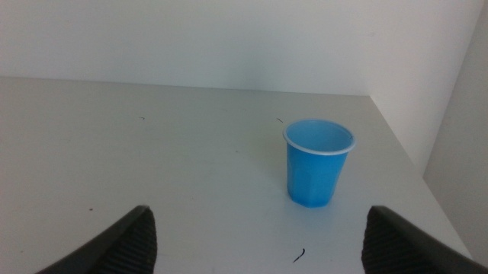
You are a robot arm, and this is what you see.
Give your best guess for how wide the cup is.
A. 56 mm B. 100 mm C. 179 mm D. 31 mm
A.
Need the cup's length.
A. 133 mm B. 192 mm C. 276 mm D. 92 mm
D.
